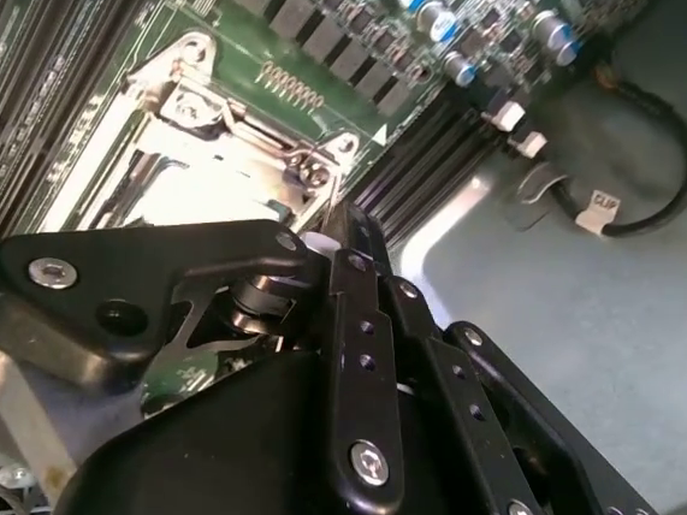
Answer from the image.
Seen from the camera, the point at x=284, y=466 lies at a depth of 65 mm.
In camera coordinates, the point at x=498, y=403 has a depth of 102 mm.
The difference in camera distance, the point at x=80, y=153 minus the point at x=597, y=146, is -43 mm.
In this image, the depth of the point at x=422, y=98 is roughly 152 mm.
